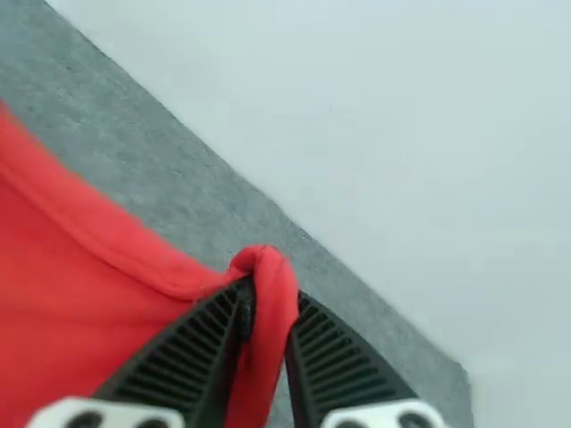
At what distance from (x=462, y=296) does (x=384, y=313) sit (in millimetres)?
104

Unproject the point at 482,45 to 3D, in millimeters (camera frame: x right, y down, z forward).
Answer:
(150, -135, 323)

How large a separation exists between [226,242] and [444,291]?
29.6 centimetres

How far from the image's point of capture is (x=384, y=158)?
416mm

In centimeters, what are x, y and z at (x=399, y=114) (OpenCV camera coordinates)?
(9.9, -9.5, 38.2)

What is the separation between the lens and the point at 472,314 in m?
0.521

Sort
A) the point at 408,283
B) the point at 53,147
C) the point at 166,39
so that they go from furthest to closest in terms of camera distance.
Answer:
the point at 408,283, the point at 166,39, the point at 53,147

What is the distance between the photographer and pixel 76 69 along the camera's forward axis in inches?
13.63

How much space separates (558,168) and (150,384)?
16.03 inches

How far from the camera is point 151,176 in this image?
347 millimetres

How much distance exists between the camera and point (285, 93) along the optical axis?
0.389 meters

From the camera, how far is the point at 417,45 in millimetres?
335

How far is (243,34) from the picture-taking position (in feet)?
1.179

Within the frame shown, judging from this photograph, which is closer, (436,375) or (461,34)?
(461,34)

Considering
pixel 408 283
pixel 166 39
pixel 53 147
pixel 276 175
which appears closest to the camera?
pixel 53 147

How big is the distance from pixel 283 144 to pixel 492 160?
0.680 ft

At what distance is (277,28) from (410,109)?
0.464 ft

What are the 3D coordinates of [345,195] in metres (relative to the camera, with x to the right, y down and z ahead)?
(0.058, -0.021, 0.454)

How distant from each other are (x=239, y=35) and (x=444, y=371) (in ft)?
1.532

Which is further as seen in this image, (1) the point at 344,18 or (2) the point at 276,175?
(2) the point at 276,175

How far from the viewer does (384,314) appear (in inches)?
19.43

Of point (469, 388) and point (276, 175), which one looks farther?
point (469, 388)

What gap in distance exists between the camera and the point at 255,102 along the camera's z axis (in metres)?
0.402
